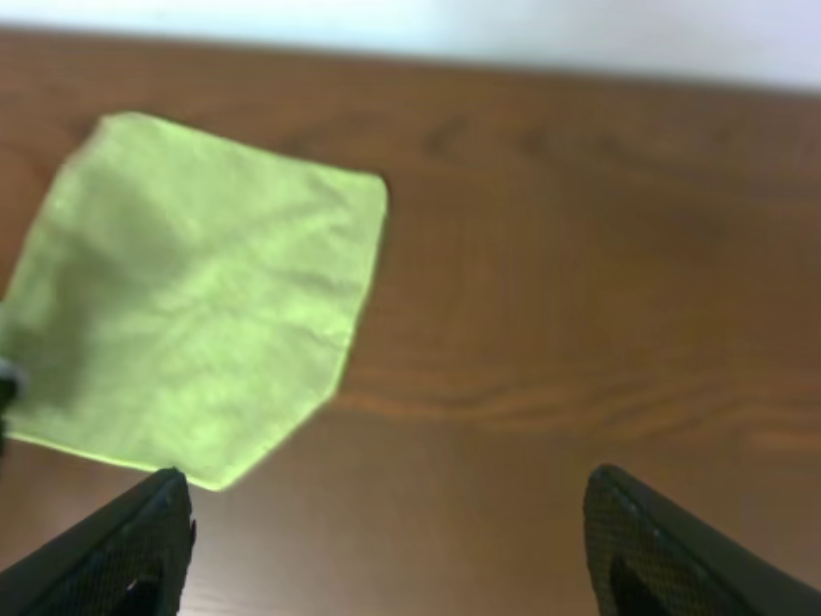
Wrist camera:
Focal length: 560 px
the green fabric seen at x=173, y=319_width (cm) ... 30.3
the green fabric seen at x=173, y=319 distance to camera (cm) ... 48.2
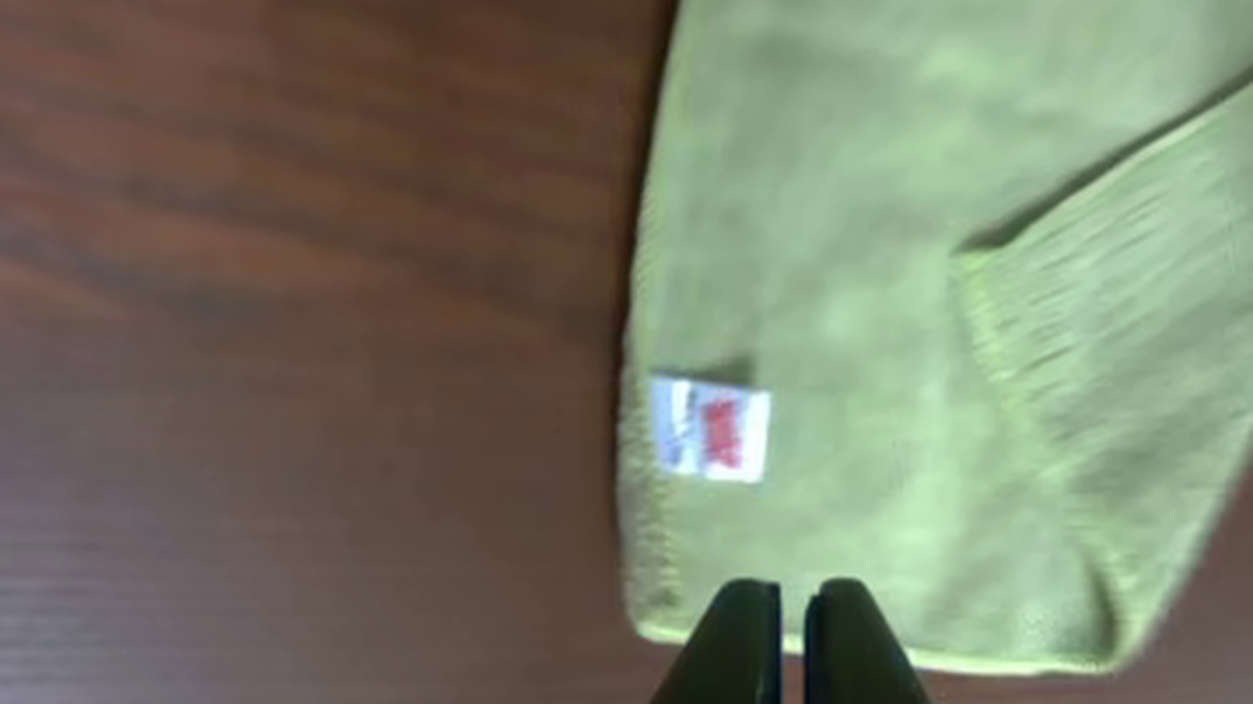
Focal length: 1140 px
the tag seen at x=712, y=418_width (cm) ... 3.0
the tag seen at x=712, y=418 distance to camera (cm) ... 28.1
